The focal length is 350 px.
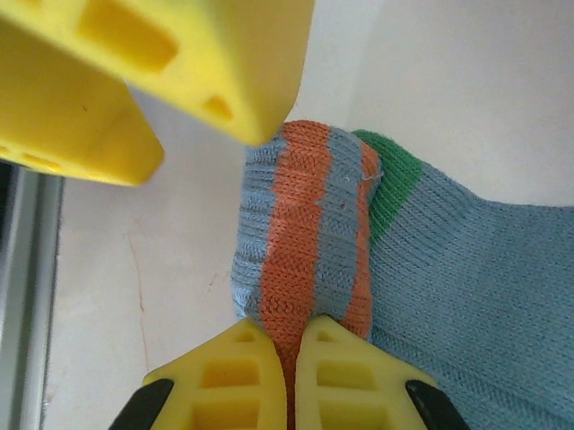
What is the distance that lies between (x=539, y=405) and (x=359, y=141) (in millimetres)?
77

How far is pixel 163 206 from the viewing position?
153 millimetres

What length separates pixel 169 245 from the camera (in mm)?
145

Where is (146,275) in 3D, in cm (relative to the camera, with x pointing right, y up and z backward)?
(-5.7, -2.5, -14.6)

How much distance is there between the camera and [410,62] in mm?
126

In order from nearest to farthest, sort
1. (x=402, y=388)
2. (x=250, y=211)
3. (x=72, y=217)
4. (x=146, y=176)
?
(x=402, y=388) < (x=250, y=211) < (x=146, y=176) < (x=72, y=217)

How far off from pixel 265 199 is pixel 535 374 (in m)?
0.078

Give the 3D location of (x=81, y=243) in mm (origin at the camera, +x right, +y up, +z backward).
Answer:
(-98, -14, -168)

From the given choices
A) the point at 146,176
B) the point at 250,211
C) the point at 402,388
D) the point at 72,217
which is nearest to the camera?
the point at 402,388

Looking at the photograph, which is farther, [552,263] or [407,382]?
[552,263]

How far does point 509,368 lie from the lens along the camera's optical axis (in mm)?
87

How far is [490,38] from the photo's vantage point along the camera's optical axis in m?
0.116

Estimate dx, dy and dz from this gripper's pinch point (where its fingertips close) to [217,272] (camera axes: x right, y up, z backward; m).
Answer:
(-0.027, 0.012, -0.038)

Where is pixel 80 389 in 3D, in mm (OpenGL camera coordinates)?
(-84, -71, -142)

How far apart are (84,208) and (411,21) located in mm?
168

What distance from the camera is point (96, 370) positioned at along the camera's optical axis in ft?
0.465

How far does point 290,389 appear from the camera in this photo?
0.067 metres

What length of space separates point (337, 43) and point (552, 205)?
0.316ft

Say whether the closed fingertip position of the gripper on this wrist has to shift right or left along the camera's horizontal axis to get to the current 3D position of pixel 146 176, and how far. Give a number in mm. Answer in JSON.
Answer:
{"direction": "left", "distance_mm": 44}

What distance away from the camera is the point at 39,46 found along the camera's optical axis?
0.088 metres

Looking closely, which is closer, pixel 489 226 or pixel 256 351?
pixel 256 351

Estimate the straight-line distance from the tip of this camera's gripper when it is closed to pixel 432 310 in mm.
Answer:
41

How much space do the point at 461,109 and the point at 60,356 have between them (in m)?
0.186

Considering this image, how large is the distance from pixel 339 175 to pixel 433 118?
0.050 metres

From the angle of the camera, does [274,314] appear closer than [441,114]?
Yes

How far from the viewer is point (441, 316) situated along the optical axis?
9.7cm

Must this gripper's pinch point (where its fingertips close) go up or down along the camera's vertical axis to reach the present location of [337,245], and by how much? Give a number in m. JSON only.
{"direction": "up", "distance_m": 0.026}
